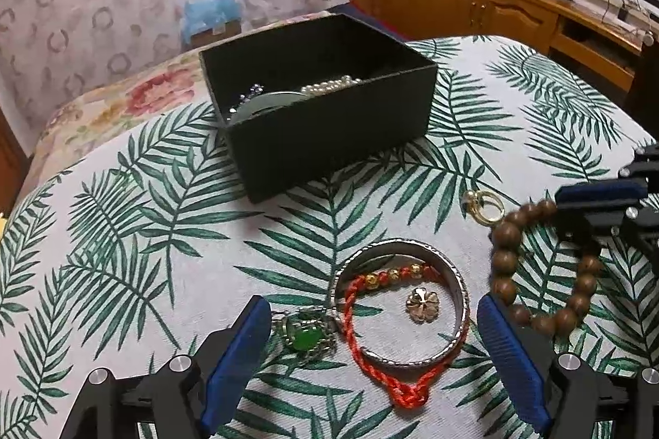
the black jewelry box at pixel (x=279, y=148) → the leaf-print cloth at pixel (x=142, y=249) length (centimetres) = 11
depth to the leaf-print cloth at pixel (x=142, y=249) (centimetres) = 15
